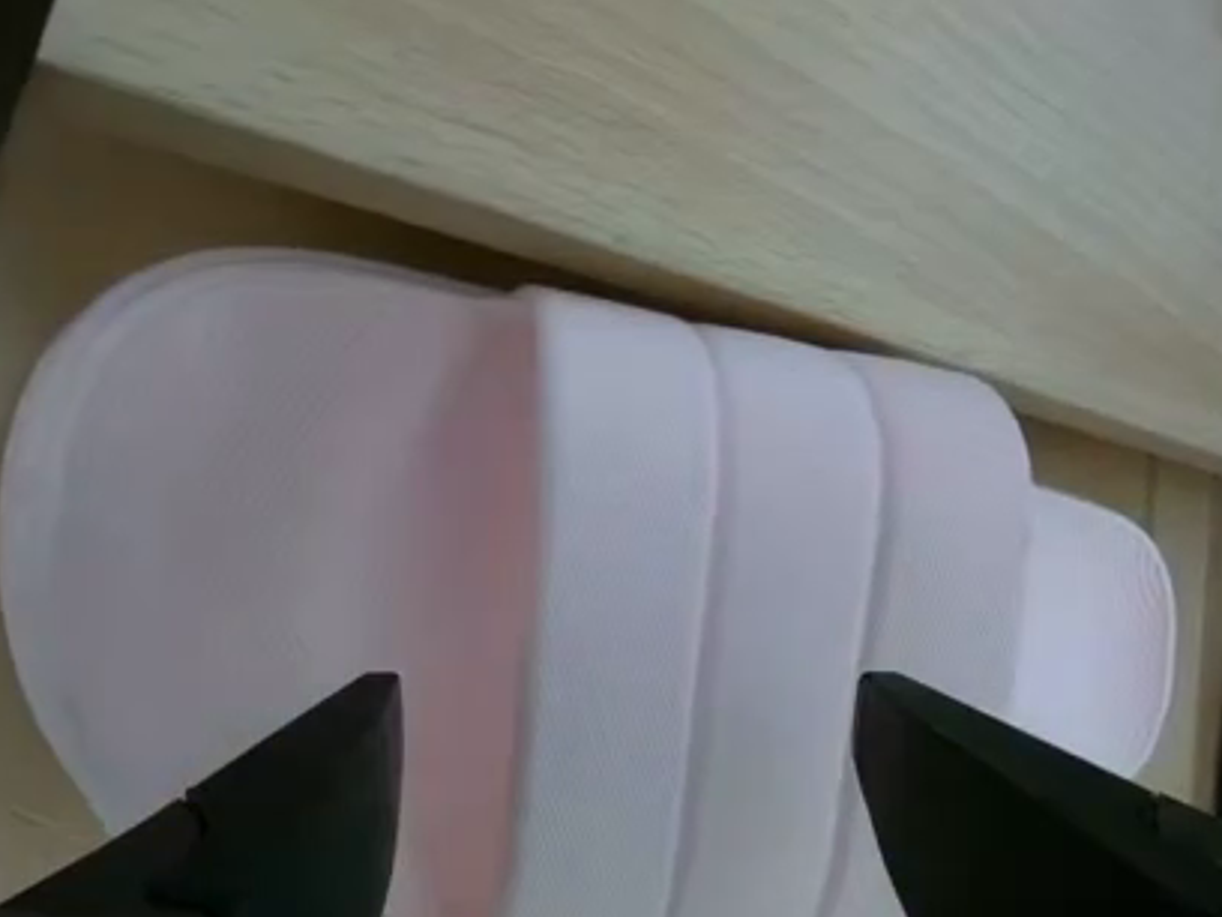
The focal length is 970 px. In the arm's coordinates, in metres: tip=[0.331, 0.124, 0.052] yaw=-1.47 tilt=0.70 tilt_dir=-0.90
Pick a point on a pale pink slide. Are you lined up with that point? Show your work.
Pale pink slide: at (717, 588)
Spot straight below the gripper: (597, 698)
Offset right in the picture ≈ 0.015 m
Offset up in the picture ≈ 0.013 m
Picture right, in the arm's axes = (cos(yaw), sin(yaw)) = (cos(-1.47), sin(-1.47)) = (0.101, -0.995)
Picture up, in the arm's axes = (-sin(yaw), cos(yaw)) = (0.995, 0.101)
Move = offset right × picture right + offset up × picture up = 0.015 × (0.101, -0.995) + 0.013 × (0.995, 0.101) = (0.014, -0.014) m
Goal = tip + move = (0.331, 0.124) + (0.014, -0.014) = (0.345, 0.110) m
Length of the move = √(0.014² + (-0.014)²) = 0.01980 m
Lined up (within 0.02 m)? 0.01980 < 0.02, so yes
